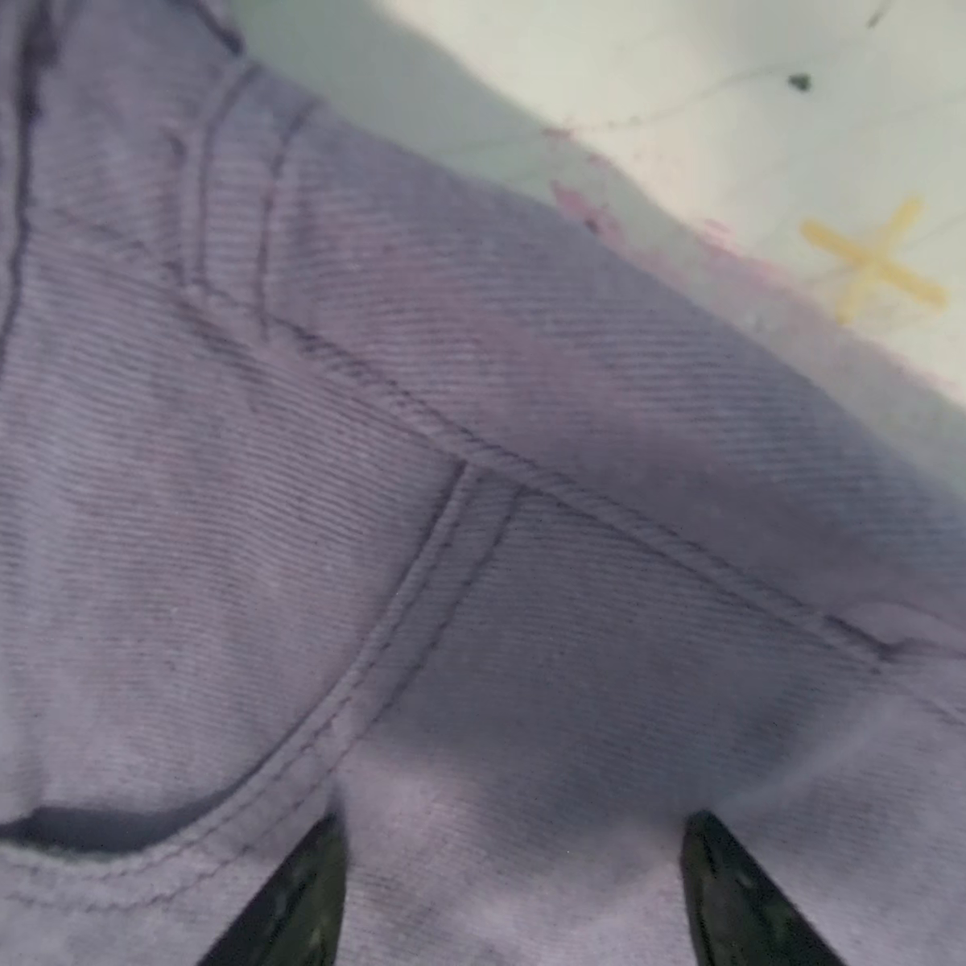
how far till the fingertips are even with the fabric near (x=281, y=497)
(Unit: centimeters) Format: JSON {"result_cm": 1.8}
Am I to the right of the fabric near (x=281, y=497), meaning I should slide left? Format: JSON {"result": true}
